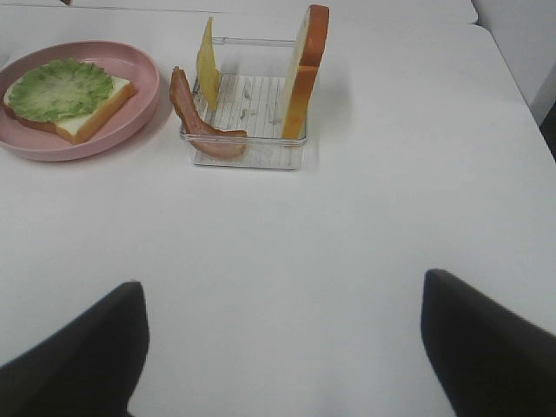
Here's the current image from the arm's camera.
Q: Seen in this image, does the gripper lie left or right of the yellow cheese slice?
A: Right.
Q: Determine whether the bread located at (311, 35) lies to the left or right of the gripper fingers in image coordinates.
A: Right.
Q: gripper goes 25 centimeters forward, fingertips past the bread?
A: Nope.
